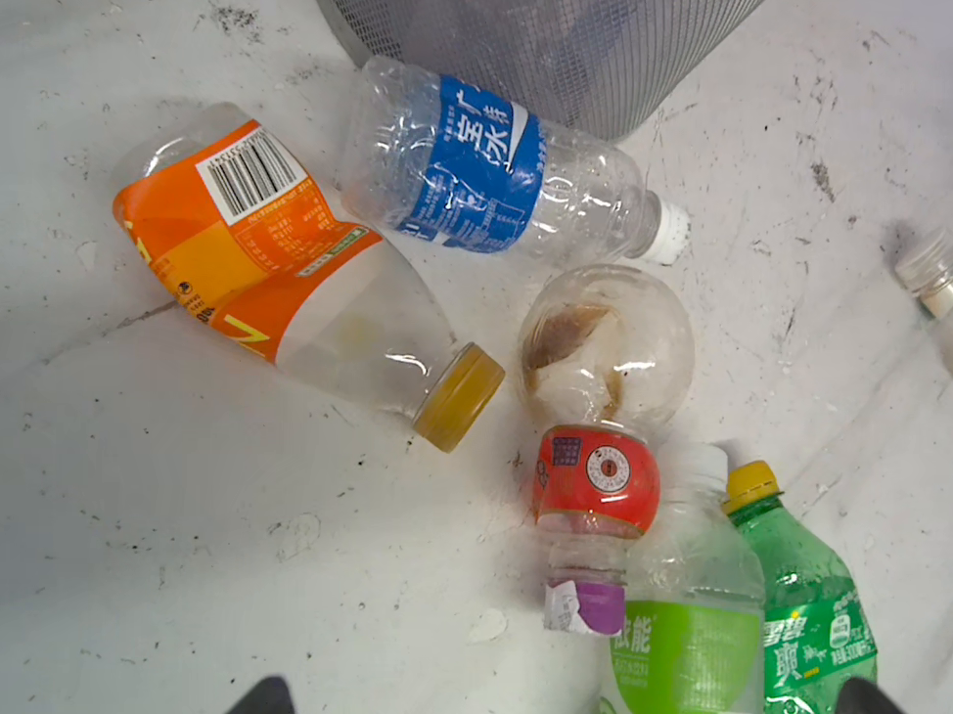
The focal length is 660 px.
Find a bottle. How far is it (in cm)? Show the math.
Position in the image: (279, 272)
Edges: (145, 144), (461, 437)
Size in pixels = √((461 - 145)² + (437 - 144)²) = 431 px
Real size ≈ 15.5 cm
Distance = focal length × real size / size in pixels = 660 × 15.5 / 431 = 23.7 cm
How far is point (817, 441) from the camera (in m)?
0.379
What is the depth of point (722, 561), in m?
0.269
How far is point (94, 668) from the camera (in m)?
0.221
